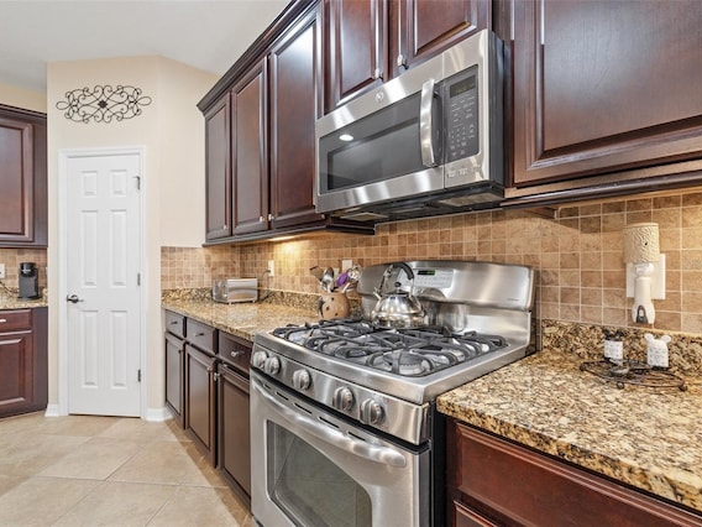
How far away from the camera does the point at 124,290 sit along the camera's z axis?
2.84 metres

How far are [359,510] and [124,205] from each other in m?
2.74

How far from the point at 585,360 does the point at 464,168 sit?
2.28 ft

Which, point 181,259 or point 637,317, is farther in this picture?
point 181,259

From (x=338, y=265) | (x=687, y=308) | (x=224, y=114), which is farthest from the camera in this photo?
(x=224, y=114)

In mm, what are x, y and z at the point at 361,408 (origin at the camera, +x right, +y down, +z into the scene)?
(25, 371, 979)

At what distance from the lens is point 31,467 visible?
7.01 ft

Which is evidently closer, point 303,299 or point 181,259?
point 303,299

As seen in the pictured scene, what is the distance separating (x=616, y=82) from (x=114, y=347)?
3.29 meters

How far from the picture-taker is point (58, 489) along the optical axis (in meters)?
1.94

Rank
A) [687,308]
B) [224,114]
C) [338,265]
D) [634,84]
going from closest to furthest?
[634,84] → [687,308] → [338,265] → [224,114]

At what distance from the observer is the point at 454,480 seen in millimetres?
873

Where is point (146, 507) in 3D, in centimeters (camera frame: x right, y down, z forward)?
(-100, 119, 182)

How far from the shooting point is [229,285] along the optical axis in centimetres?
272

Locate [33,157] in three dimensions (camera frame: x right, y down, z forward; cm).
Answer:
(-264, -88, 306)

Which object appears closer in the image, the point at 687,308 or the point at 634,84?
the point at 634,84

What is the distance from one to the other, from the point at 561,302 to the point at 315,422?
89 centimetres

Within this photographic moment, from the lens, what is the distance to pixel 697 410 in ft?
2.66

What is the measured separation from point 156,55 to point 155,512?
9.86 ft

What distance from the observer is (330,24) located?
166 centimetres

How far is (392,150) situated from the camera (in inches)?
53.0

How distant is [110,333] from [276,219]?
5.98 ft

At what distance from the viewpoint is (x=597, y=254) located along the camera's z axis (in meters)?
1.22
